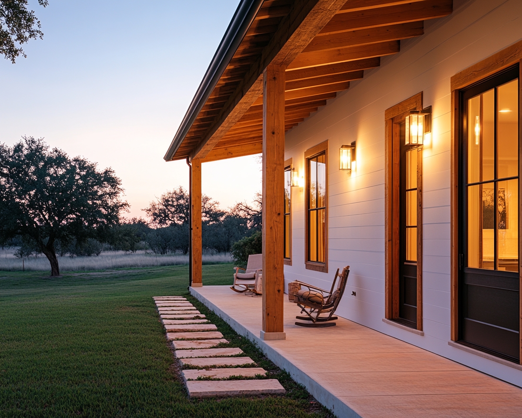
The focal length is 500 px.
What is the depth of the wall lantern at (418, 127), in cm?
480.5
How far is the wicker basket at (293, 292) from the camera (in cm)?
672.3
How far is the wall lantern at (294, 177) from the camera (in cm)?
930.5
